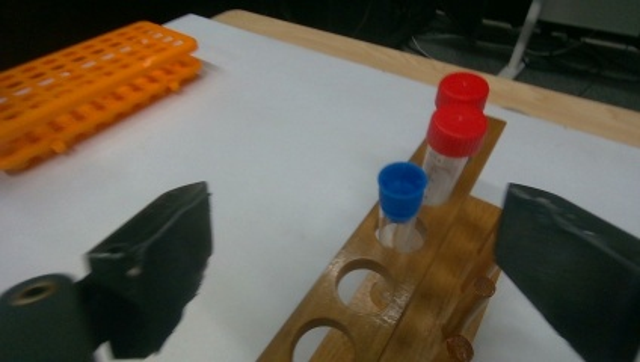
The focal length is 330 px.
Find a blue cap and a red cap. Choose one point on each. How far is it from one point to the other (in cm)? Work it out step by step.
Blue cap: pixel (403, 181), depth ≈ 11.3 cm
Red cap: pixel (456, 131), depth ≈ 11.9 cm
Offset across the image ≈ 2.8 cm
Depth offset = 11.9 - 11.3 = 0.6 cm
Straight-line distance = √(offset across the image² + depth offset²) = √(2.8² + 0.6²) = 2.9 cm
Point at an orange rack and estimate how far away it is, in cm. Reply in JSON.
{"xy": [74, 91], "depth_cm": 32.7}
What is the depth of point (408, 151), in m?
0.30
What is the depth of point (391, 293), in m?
0.13
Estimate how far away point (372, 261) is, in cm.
13.6
